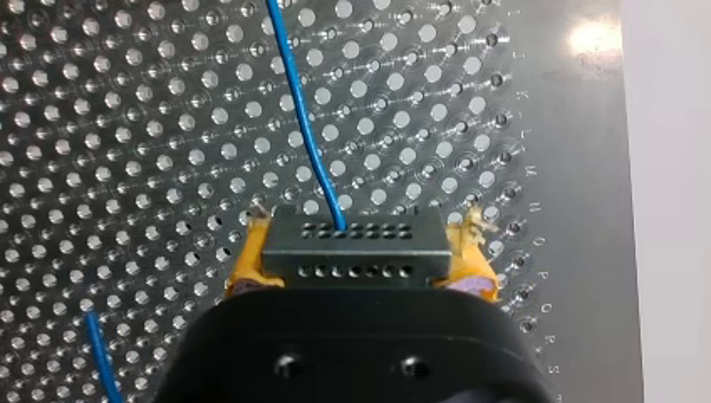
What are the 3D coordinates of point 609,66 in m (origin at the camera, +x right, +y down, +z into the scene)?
(0.130, -0.071, 0.256)

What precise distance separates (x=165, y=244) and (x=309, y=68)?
5.49 inches

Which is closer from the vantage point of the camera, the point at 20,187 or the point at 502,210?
the point at 502,210

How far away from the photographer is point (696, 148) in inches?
10.83

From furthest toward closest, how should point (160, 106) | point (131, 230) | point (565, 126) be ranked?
1. point (131, 230)
2. point (160, 106)
3. point (565, 126)

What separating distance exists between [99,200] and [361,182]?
0.161m

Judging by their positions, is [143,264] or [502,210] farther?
[143,264]

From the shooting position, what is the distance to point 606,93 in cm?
26.0

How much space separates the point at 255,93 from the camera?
0.279m

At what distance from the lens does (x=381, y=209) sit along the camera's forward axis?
28.7cm

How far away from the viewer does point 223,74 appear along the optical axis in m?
0.279

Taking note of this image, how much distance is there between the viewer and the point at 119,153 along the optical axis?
30.0 centimetres

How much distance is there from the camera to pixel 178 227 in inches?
12.05

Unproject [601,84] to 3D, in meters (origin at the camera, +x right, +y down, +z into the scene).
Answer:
(0.127, -0.063, 0.259)

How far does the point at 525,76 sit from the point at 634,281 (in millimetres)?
130

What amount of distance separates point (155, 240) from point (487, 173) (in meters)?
0.202

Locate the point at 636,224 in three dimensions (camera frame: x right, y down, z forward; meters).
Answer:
(0.161, 0.010, 0.287)

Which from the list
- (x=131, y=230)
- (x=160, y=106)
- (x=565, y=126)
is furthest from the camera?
(x=131, y=230)

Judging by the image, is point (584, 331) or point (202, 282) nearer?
point (584, 331)

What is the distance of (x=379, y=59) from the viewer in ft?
0.876

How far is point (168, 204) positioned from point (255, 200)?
0.054 metres

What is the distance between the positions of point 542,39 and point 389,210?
4.68 inches

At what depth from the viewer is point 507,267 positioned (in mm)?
286
